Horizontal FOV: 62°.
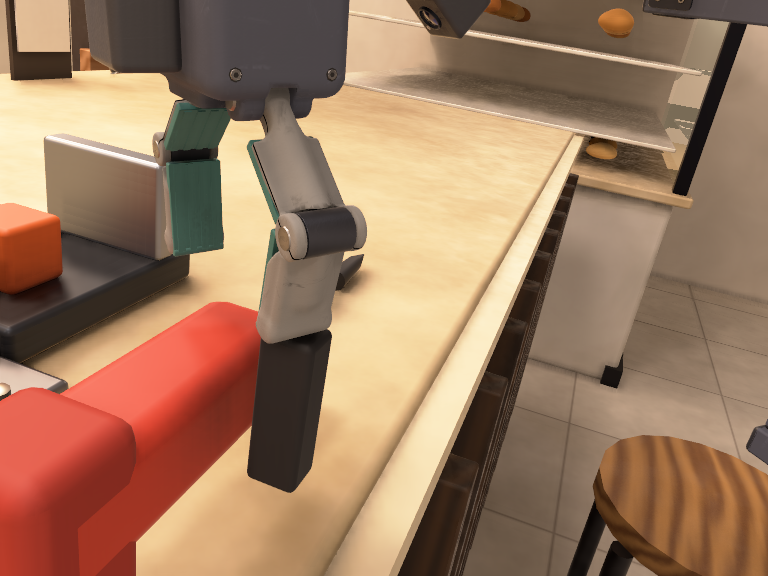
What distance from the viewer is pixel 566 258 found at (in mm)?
2528

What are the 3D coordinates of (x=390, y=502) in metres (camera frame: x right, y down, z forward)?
(0.004, 0.128, 0.380)

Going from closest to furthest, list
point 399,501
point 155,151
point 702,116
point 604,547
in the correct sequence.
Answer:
point 155,151 < point 399,501 < point 604,547 < point 702,116

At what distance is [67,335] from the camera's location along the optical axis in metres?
0.46

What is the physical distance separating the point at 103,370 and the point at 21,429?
0.183 feet

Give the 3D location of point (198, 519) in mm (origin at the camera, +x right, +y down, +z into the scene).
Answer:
(-97, 121, 332)

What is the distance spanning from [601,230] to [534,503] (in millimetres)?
1095

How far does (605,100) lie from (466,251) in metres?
3.42

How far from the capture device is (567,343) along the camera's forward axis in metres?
2.64

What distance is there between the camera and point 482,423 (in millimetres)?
705

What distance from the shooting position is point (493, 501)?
6.144 ft

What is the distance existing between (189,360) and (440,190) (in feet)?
2.73

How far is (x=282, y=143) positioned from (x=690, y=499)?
102.1 cm

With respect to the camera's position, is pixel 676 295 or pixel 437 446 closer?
pixel 437 446

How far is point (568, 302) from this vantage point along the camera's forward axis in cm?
258.4

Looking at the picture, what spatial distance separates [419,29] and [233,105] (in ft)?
13.56

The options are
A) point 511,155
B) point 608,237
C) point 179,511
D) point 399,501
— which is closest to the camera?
point 179,511

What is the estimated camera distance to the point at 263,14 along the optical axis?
191 millimetres

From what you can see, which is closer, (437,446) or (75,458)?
(75,458)

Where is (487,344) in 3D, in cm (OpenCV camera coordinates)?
(9.6, 5.2, 59.0)

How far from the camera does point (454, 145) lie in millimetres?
1469

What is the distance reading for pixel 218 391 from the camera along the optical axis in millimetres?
261
